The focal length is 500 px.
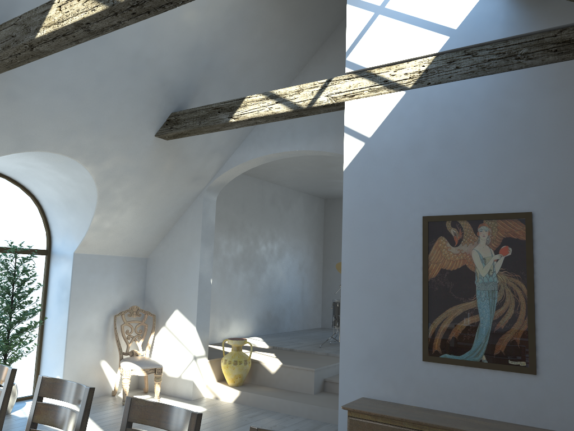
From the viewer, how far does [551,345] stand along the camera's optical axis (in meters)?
3.15

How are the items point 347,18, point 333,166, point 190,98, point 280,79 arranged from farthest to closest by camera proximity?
1. point 333,166
2. point 280,79
3. point 190,98
4. point 347,18

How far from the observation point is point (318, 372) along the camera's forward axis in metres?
6.35

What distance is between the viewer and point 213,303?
828cm

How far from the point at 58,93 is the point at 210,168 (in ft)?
7.54

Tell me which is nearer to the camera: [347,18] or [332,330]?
[347,18]

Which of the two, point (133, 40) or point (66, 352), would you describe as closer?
point (133, 40)

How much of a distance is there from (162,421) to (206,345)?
4452mm

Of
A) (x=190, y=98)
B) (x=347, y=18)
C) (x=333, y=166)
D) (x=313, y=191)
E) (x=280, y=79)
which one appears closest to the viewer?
(x=347, y=18)

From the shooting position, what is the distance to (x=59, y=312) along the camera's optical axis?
20.3ft

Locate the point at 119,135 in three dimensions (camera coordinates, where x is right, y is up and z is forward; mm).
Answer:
(-1757, 839, 5219)

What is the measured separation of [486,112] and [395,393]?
7.00ft

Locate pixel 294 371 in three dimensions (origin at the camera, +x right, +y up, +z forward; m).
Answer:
(0.10, -2.01, 6.42)

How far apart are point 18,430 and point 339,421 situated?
330 centimetres

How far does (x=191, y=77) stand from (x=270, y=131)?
4.40ft

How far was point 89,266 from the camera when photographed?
6.35m

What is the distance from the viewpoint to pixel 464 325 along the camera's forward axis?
3.45 metres

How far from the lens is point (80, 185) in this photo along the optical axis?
568cm

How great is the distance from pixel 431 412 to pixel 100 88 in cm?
395

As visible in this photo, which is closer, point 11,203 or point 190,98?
point 190,98

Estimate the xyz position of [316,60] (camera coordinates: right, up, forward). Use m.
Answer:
(0.36, 1.85, 5.95)

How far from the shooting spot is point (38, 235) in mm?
6353

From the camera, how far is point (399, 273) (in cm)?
375
